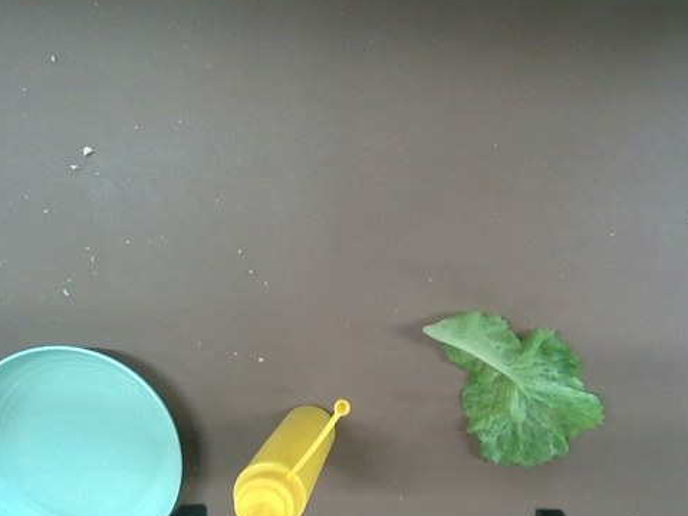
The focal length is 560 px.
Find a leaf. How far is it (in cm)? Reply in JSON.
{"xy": [526, 398], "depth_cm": 47.3}
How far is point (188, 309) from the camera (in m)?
0.48
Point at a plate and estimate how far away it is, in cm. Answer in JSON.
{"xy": [66, 441], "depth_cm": 49.3}
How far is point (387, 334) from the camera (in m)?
0.49
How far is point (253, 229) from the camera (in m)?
0.47
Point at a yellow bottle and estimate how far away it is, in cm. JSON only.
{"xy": [273, 487], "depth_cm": 34.7}
